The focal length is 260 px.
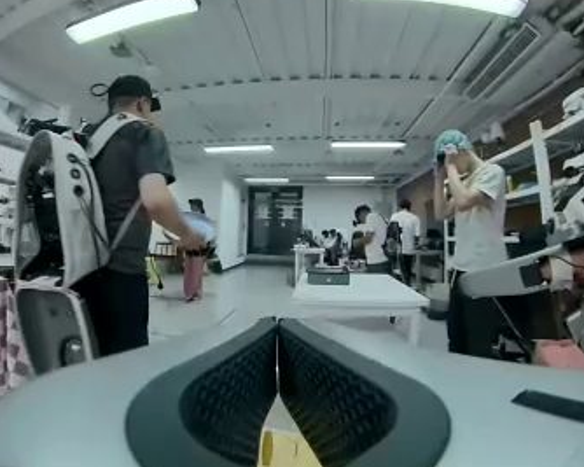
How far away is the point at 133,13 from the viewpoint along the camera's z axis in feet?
4.288

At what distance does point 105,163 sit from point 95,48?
107.52 inches

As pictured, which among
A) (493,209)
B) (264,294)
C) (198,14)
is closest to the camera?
(493,209)

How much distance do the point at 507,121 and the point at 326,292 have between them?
381.9 centimetres

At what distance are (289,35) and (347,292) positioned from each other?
2436 mm

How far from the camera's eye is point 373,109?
381.1 cm

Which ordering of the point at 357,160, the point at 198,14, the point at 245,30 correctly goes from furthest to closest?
the point at 357,160, the point at 245,30, the point at 198,14

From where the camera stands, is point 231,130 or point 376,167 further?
point 376,167

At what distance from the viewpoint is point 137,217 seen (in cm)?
81.3

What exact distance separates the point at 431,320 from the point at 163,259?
5.552 m

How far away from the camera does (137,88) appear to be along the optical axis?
0.860 meters

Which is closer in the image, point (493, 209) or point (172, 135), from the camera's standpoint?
point (493, 209)

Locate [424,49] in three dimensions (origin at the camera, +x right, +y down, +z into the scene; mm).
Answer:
(1485, -1954, 2312)

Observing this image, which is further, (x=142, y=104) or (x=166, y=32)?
(x=166, y=32)

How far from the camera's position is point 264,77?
2.974 meters

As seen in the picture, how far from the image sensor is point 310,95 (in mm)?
3049

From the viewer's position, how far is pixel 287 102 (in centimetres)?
360.8

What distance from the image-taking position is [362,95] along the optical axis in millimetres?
3008

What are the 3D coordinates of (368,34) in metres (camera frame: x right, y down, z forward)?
(0.796, -1.966, 2.151)

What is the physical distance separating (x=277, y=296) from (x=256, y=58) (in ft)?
11.666

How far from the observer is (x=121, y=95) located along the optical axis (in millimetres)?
843

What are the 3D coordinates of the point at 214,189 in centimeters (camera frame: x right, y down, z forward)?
(-168.7, -93.1, 550.2)

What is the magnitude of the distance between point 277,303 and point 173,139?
3.897 meters
